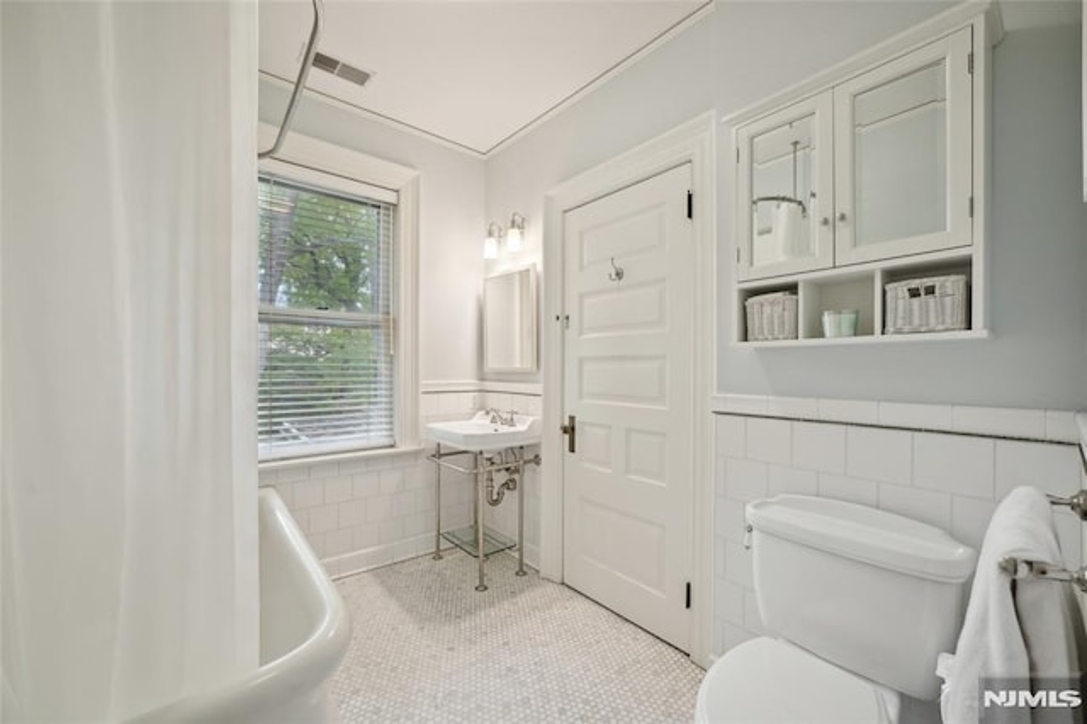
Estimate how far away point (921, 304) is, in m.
1.15
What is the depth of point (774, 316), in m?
1.45
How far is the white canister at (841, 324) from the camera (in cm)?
130.6
